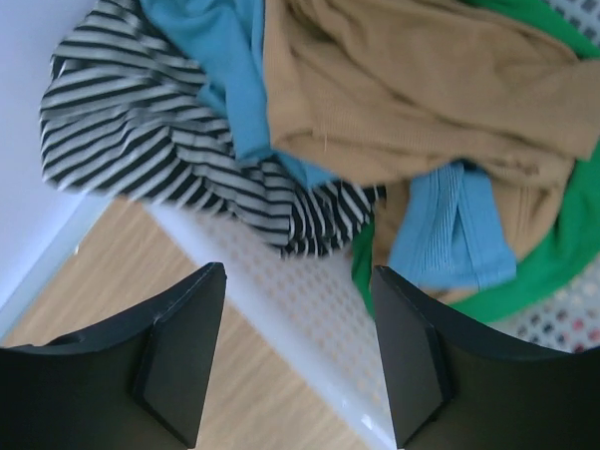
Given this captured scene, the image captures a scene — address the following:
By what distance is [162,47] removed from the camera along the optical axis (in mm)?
244

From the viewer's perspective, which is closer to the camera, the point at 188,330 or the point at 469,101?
the point at 188,330

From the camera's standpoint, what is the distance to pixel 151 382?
0.260 ft

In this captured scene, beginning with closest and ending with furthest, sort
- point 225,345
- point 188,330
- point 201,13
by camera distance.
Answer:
1. point 188,330
2. point 201,13
3. point 225,345

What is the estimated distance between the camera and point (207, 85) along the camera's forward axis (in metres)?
0.24

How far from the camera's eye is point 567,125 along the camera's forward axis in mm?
203

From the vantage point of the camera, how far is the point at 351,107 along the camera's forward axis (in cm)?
22.0

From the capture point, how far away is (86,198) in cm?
39.0

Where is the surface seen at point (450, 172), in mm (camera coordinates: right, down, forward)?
(84, -29, 216)

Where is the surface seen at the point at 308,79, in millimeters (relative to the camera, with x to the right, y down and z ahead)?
(5, -82, 221)

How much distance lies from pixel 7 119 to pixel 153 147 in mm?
157

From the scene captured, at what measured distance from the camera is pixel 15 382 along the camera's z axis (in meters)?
0.05

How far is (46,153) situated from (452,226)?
0.749ft

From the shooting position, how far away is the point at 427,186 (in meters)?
0.22

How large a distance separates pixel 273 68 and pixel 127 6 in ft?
0.36

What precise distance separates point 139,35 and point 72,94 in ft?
0.18

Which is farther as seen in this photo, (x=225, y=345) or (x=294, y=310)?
(x=225, y=345)

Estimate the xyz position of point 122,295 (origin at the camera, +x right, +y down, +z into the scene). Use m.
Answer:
(-0.170, 0.068, 0.371)

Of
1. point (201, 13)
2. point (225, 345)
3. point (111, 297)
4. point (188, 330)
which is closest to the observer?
point (188, 330)

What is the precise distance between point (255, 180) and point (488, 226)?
132 mm

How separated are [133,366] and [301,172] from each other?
17.3 cm

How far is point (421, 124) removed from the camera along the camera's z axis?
22.3 centimetres
